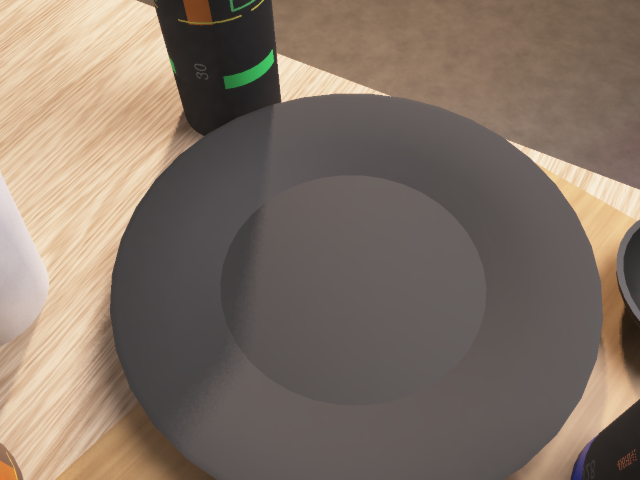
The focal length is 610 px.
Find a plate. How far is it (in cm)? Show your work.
Pixel: (356, 297)
Edge pixels: (111, 286), (600, 286)
Apparent size = 600 - 111 = 489 px
Real size ≈ 22.3 cm
Distance from the camera = focal length × real size / apparent size = 610 × 22.3 / 489 = 27.8 cm
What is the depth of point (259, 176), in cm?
33.3
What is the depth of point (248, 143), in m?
0.338
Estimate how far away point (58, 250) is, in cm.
32.2
